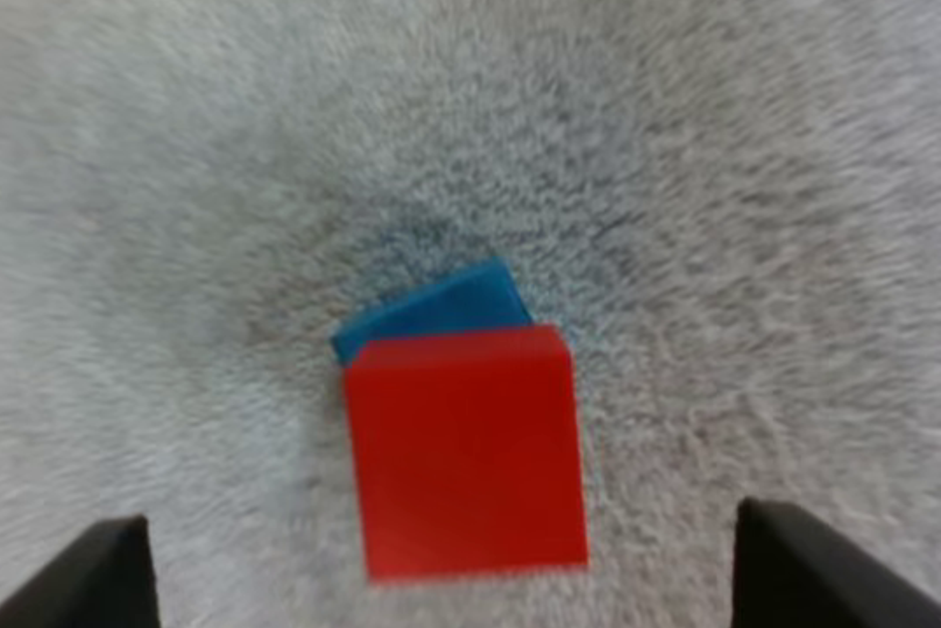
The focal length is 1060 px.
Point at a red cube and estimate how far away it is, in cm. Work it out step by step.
Position in the image: (468, 451)
Edges: (356, 464), (576, 444)
Apparent size = sqrt((576 - 356)**2 + (464 - 444)**2) = 221 px
Actual size ~ 3.6 cm
Distance from the camera = focal length * actual size / apparent size = 1060 * 3.6 / 221 = 17.3 cm
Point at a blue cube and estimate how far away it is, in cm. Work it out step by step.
Position in the image: (435, 313)
Edges: (338, 330), (516, 290)
Apparent size = sqrt((516 - 338)**2 + (330 - 290)**2) = 182 px
Actual size ~ 3.5 cm
Distance from the camera = focal length * actual size / apparent size = 1060 * 3.5 / 182 = 20.4 cm
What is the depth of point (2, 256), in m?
0.242
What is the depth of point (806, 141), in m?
0.230
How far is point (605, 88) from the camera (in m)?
0.230
